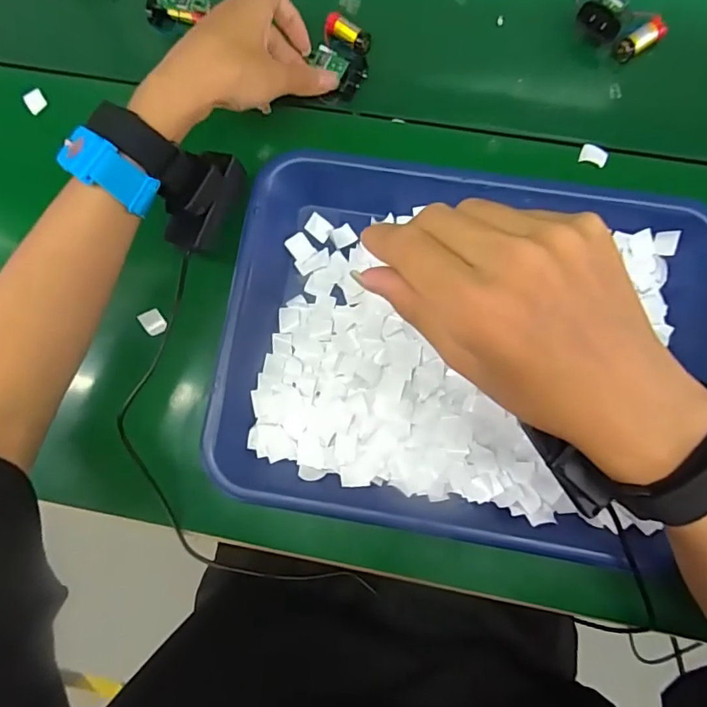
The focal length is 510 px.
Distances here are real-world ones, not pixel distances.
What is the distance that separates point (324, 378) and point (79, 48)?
43.5 cm

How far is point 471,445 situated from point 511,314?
0.645 ft

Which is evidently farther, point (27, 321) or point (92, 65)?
point (92, 65)

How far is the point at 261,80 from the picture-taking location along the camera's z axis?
33.8 cm

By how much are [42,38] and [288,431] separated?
0.459 m

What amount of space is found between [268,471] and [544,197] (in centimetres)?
27.7

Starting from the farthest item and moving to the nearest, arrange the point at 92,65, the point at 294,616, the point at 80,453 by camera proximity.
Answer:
the point at 92,65 > the point at 80,453 > the point at 294,616

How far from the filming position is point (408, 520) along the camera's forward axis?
0.344m

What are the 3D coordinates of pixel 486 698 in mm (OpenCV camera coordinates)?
(87, 226, 332)

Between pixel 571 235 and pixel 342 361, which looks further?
pixel 342 361

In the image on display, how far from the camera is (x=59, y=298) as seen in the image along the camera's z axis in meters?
0.303

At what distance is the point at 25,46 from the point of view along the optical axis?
0.495 metres

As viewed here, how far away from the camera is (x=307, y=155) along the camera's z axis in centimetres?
38.3

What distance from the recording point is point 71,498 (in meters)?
0.399

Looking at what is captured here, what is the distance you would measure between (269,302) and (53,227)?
14.3cm

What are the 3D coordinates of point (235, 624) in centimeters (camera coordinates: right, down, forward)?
(-7.9, 18.3, 34.7)

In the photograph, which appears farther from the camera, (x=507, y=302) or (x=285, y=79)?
(x=285, y=79)

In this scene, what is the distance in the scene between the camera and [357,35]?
400mm

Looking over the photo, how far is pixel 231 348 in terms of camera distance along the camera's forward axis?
14.29 inches

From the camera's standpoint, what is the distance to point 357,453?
361mm

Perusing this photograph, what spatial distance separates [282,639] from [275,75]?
0.390 metres

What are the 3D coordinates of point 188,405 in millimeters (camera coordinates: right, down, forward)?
(-132, 42, 414)

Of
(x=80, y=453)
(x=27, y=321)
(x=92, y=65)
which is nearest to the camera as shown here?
(x=27, y=321)
